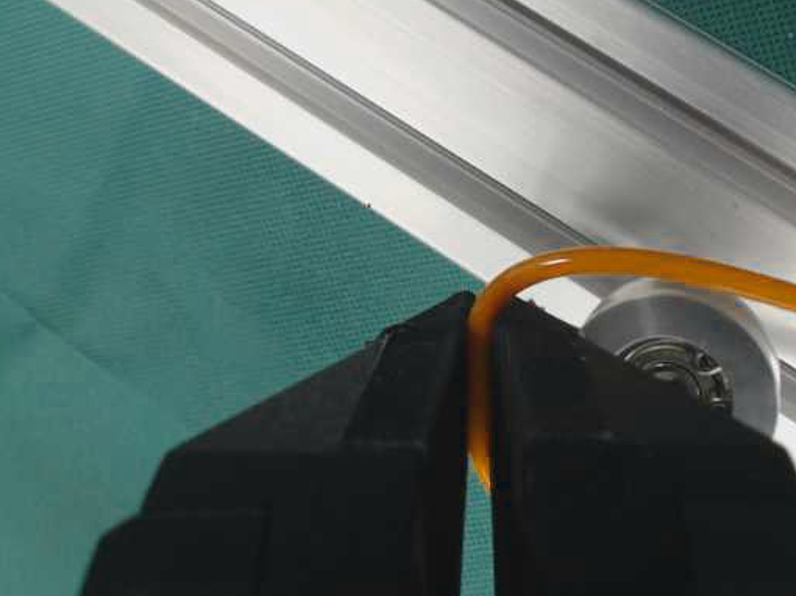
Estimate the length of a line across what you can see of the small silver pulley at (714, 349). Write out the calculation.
Real size ~ 3.1 cm
Endpoints: (605, 298), (777, 379)
Apparent size = sqrt((777 - 605)**2 + (379 - 298)**2) = 190 px
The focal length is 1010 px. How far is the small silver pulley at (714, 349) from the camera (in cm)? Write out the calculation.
Depth = focal length * real size / apparent size = 1010 * 3.1 / 190 = 16.5 cm
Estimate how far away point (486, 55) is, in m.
0.204
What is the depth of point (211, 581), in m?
0.069
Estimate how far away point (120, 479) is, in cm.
29.2
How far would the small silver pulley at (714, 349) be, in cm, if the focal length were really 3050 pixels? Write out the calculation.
Depth = focal length * real size / apparent size = 3050 * 3.1 / 190 = 49.8 cm
